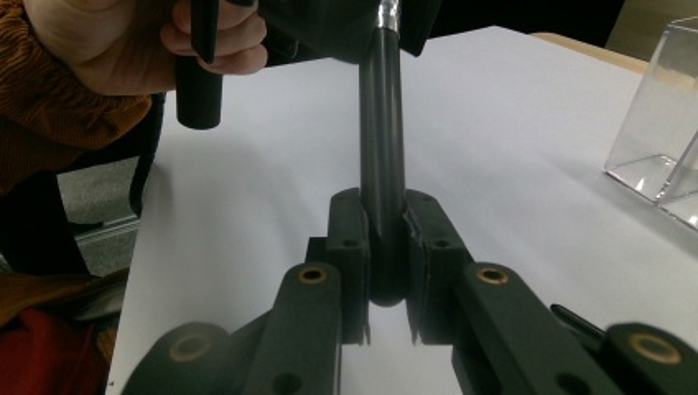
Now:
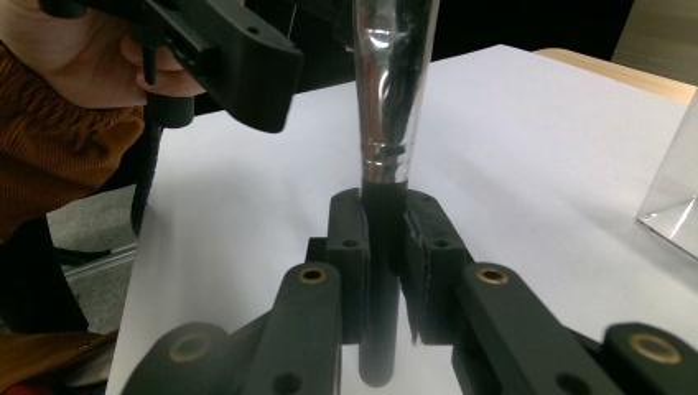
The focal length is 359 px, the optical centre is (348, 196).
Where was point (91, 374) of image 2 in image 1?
[97, 309]
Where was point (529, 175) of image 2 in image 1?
[512, 135]
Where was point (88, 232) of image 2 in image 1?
[79, 205]
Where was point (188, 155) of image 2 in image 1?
hidden
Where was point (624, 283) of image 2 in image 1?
[588, 221]
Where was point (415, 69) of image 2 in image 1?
moved
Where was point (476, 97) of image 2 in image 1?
[468, 70]
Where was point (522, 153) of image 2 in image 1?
[507, 118]
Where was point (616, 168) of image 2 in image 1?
[591, 131]
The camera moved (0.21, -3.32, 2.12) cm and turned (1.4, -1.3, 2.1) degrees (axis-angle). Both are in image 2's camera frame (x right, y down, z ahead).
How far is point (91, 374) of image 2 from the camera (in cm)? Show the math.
Match in image 1: (97, 309)
Lens distortion: small
With the camera's turn undone = (97, 309) rotated by (-1.4, 1.3, -2.1) degrees = (111, 326)
Disparity in y = 326 - 374 = -48 px
Pixels from centre = 326 - 196 = 130 px
Depth = (focal length × move down - pixels from centre × move ahead) / disparity = (359 × (-3.32) - 130 × 2.12) / (-48) = (-1191.88 - 275.6) / (-48) = -1467.48 / (-48) = 30.6 cm
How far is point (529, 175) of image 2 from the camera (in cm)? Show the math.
Match in image 1: (512, 135)
Lens distortion: small
With the camera's turn undone = (512, 135) rotated by (-1.4, 1.3, -2.1) degrees = (519, 137)
Disparity in y = 137 - 175 = -38 px
Pixels from centre = 137 - 196 = -59 px
Depth = (focal length × move down - pixels from centre × move ahead) / disparity = (359 × (-3.32) - (-59) × 2.12) / (-38) = (-1191.88 - (-125.08)) / (-38) = -1066.8 / (-38) = 28.1 cm
